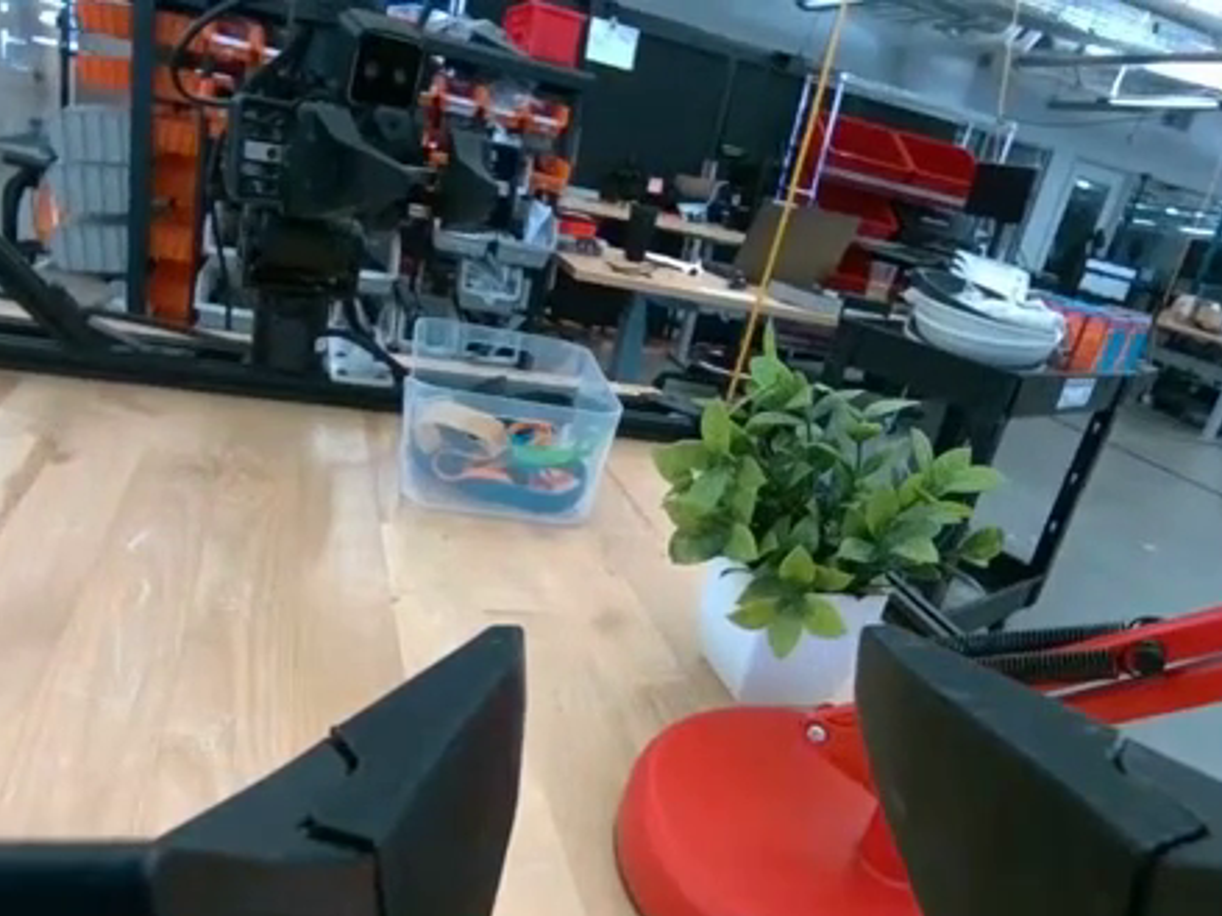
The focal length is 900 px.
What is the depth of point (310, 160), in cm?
50.4
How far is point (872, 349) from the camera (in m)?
1.946
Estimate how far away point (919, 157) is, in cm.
441.9
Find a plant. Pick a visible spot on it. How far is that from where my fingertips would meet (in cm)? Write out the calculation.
Where the fingertips would meet: at (689, 660), depth ≈ 10.9 cm
Plant: at (814, 496), depth ≈ 39.8 cm
Ahead = object depth - fingertip depth = 39.8 - 10.9 = 28.9 cm
Right of the fingertips ≈ 8.3 cm
Down from the fingertips ≈ -2.3 cm
Straight-line distance = √(ahead² + right² + down²) = √(28.9² + 8.3² + (-2.3)²) = 30.2 cm
